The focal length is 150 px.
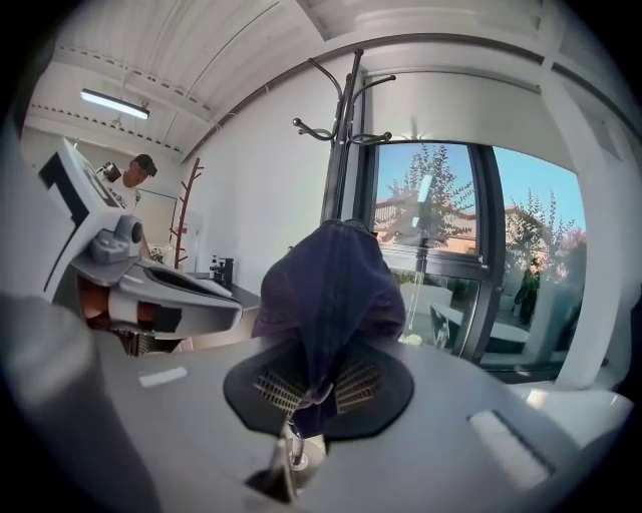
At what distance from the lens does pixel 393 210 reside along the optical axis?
772 millimetres

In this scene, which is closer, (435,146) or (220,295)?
(220,295)

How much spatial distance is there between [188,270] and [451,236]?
7.138ft

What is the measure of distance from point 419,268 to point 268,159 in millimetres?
1101

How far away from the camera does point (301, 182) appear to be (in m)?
0.709

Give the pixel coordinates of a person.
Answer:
(134, 172)

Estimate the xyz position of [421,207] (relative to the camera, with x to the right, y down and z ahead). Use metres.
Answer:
(0.530, -0.248, 0.706)

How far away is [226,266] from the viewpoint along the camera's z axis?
2.878ft

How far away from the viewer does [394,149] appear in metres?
0.777

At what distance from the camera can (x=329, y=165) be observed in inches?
14.46

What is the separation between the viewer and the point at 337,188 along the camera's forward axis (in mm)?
342

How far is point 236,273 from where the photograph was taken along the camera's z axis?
89.8 cm

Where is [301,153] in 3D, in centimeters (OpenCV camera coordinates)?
(-11.4, -54.7, 73.2)

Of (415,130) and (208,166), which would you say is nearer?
(415,130)

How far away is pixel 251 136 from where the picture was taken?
103.9 centimetres

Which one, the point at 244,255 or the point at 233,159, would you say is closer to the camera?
the point at 244,255

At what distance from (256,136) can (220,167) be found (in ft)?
1.854

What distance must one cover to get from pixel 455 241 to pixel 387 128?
74.6 cm
